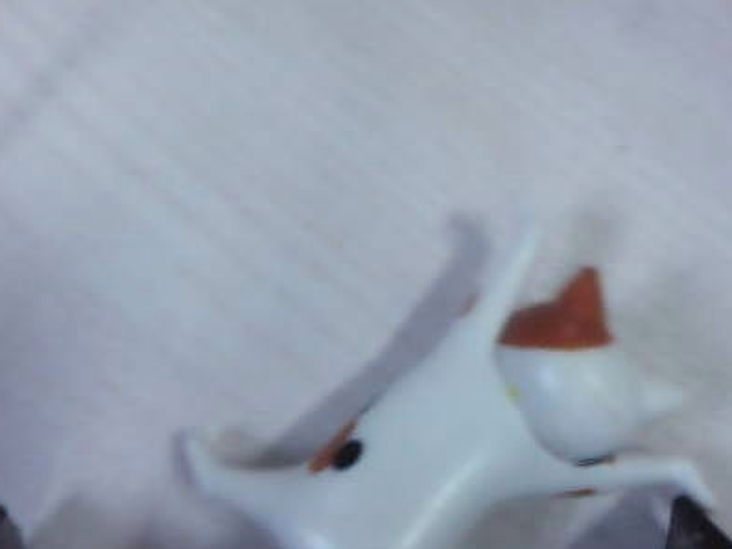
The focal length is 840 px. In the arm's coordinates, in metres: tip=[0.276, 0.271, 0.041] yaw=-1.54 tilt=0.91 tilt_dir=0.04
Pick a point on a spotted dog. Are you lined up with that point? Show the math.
Spotted dog: at (445, 457)
Going straight down, the gripper lands at: (349, 513)
Error right in the image ≈ 0.011 m
Error up in the image ≈ 0.007 m
Image right, in the arm's axes = (cos(yaw), sin(yaw)) = (cos(-1.54), sin(-1.54)) = (0.031, -1.000)
Image up, in the arm's axes = (-sin(yaw), cos(yaw)) = (1.000, 0.031)
Move = error right × image right + error up × image up = 0.011 × (0.031, -1.000) + 0.007 × (1.000, 0.031) = (0.007, -0.011) m
New position = tip + move = (0.276, 0.271) + (0.007, -0.011) = (0.283, 0.260) m
Length of the move = √(0.007² + (-0.011)²) = 0.013 m
Lined up (within 0.02 m)? 0.013 < 0.02, so yes
